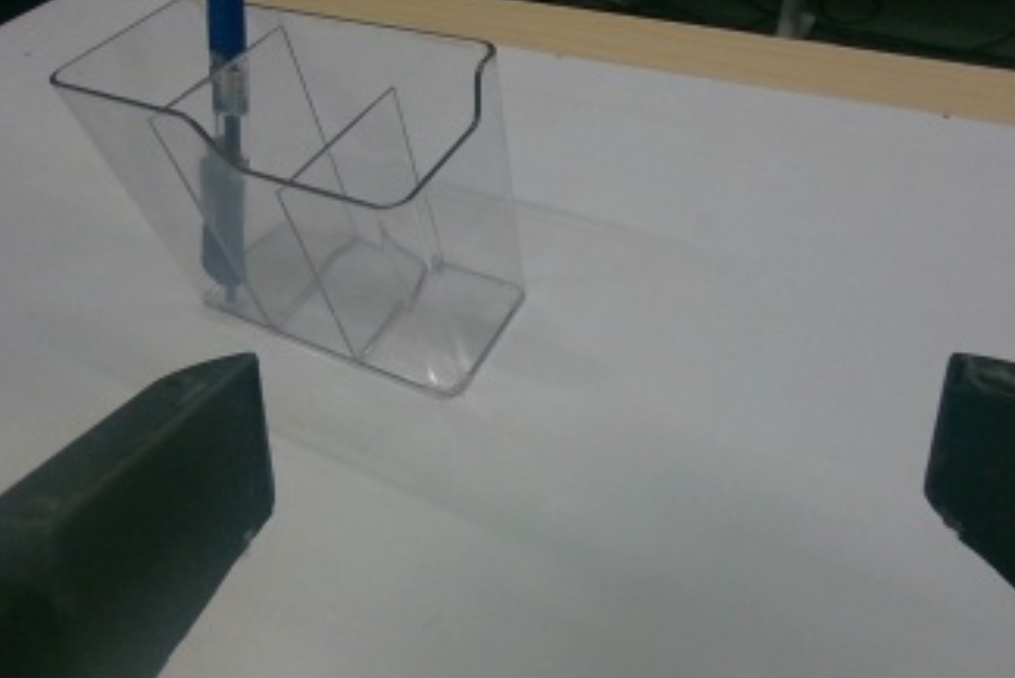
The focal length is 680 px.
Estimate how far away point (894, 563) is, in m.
0.19
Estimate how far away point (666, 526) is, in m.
0.20
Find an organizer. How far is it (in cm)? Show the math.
Pixel: (316, 254)
Edges: (107, 161), (514, 226)
Span in pixels = √((514 − 107)² + (226 − 161)²) = 412 px
Actual span ≈ 13.4 cm
Depth = focal length × actual span ÷ span in pixels = 680 × 13.4 ÷ 412 = 22.1 cm
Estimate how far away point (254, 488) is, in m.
0.08
